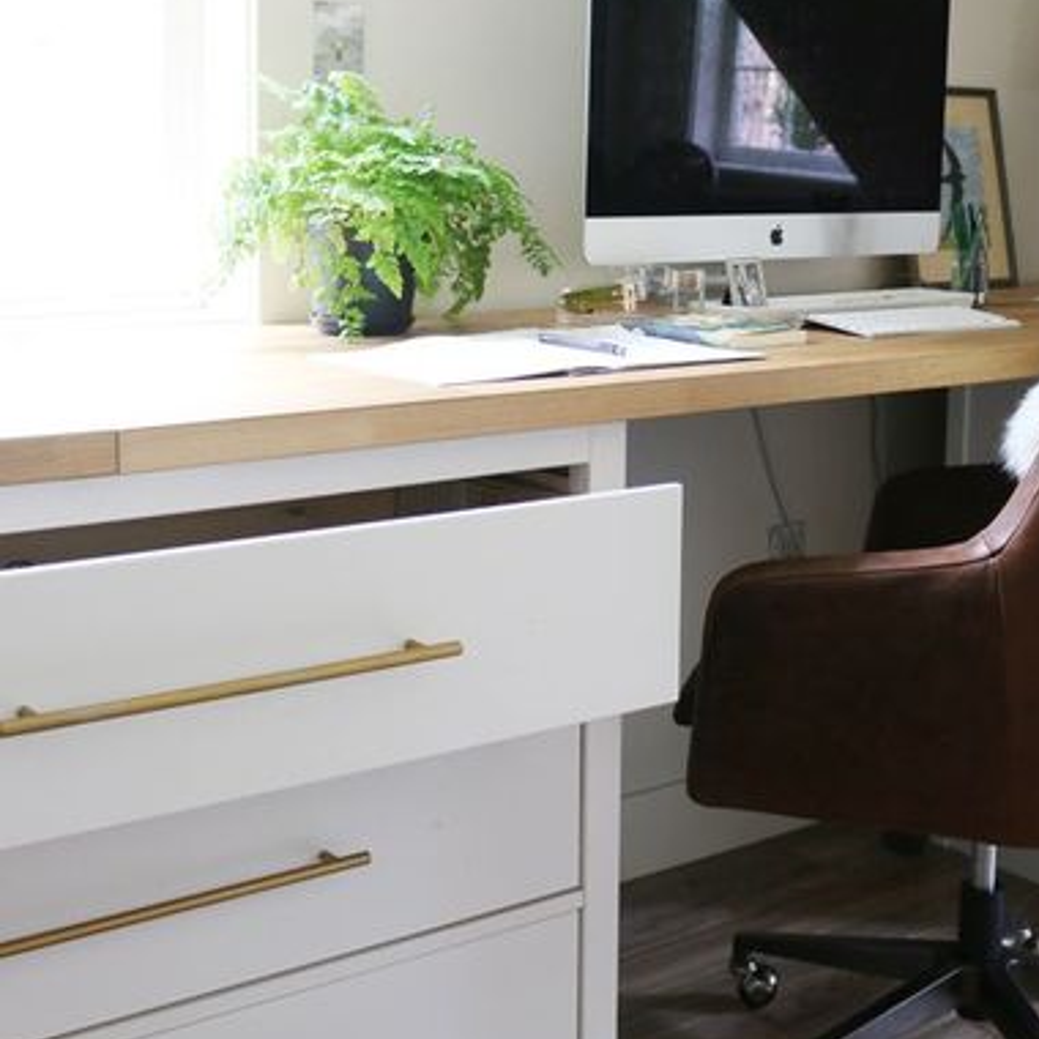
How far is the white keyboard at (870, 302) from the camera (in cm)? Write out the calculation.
Edges: (742, 312), (970, 295)
Physical size ≈ 30.1 cm
Size in pixels = √((970 - 742)² + (312 - 295)²) = 229 px
Focal length ≈ 1930 px
Distance = focal length · physical size / size in pixels = 1930 · 30.1 / 229 = 253.7 cm
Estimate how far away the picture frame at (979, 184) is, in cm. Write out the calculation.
Edges: (964, 86), (952, 284)
Physical size ≈ 29.7 cm
Size in pixels = √((964 - 952)² + (284 - 86)²) = 198 px
Distance = focal length · physical size / size in pixels = 1930 · 29.7 / 198 = 289.5 cm
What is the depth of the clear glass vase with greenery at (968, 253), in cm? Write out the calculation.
Edges: (965, 201), (974, 305)
Physical size ≈ 15.2 cm
Size in pixels = √((974 - 965)² + (305 - 201)²) = 104 px
Distance = focal length · physical size / size in pixels = 1930 · 15.2 / 104 = 282.1 cm
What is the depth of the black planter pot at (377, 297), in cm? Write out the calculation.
Edges: (317, 312), (414, 311)
Physical size ≈ 10.1 cm
Size in pixels = √((414 - 317)² + (312 - 311)²) = 97 px
Distance = focal length · physical size / size in pixels = 1930 · 10.1 / 97 = 201.0 cm
